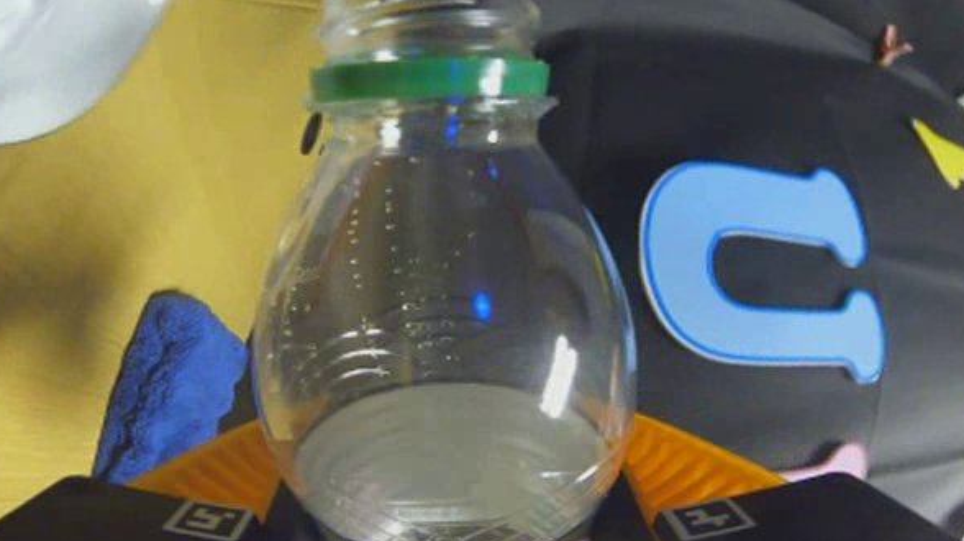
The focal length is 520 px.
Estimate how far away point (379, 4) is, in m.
0.07
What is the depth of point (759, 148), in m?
0.48
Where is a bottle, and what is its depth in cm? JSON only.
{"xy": [445, 327], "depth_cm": 7.1}
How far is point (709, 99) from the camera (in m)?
0.50
